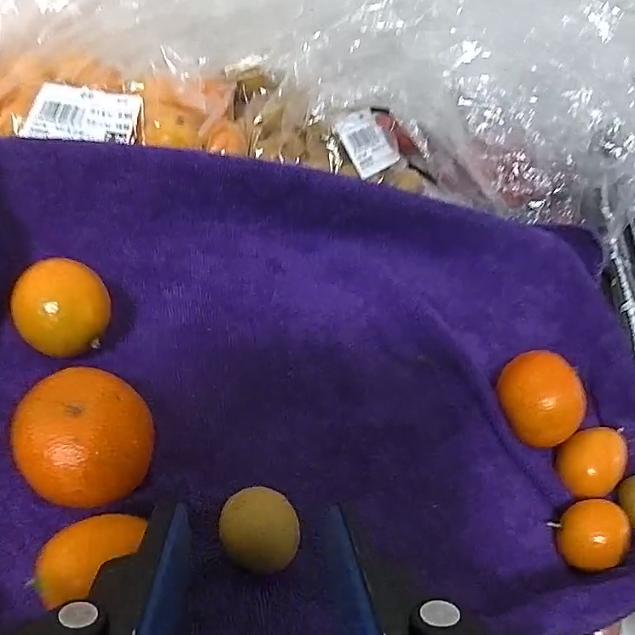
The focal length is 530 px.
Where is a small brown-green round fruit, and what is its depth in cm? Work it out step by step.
Location: (260, 530)
Edge pixels: (218, 531), (299, 531)
Size in pixels = 299 - 218 = 81 px
Physical size ≈ 2.3 cm
Distance = focal length × physical size / size in pixels = 530 × 2.3 / 81 = 15.0 cm
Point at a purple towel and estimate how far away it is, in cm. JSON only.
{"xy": [309, 320], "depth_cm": 22.1}
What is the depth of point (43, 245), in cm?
19.8
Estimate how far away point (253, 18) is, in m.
0.26
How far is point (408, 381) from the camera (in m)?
0.22
